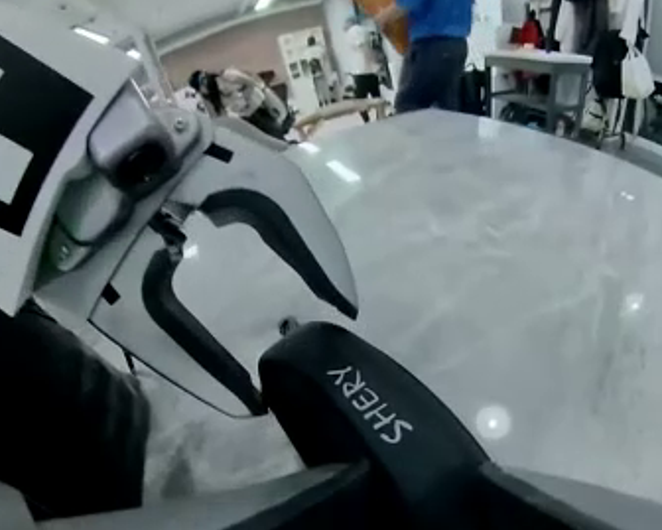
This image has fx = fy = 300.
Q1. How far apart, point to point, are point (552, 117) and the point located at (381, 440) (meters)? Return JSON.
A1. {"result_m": 2.373}

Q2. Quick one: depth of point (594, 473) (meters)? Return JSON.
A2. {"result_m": 0.087}

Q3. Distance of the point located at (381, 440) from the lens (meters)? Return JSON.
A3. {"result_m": 0.107}

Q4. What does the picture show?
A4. A robotic gripper with black-lined jaws is over a glossy, pale marbled surface beside a black object marked SHERY, with people and furniture in the background.

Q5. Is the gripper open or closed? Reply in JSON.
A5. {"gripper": "open"}

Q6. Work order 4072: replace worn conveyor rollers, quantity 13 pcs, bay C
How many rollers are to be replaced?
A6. 13 pcs

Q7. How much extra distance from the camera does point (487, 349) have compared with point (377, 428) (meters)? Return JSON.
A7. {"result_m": 0.058}

